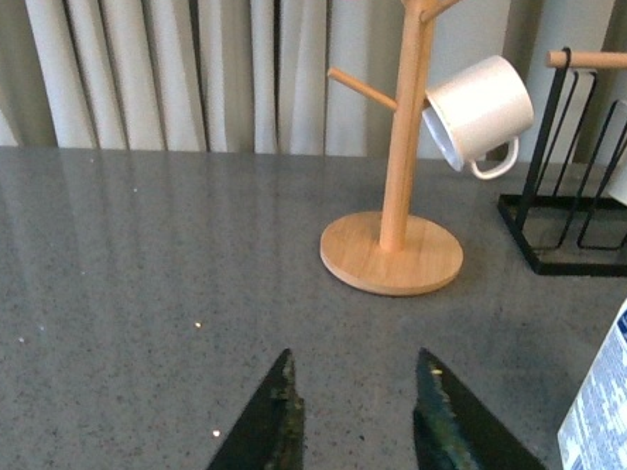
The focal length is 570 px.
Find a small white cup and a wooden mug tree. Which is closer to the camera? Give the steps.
Small white cup: pixel (479, 110), depth ≈ 42.6 cm
Wooden mug tree: pixel (390, 251), depth ≈ 50.5 cm
Compare the depths: 42.6 < 50.5
Closer: small white cup
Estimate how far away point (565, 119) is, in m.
0.57
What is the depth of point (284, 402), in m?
0.08
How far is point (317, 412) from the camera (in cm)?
35.8
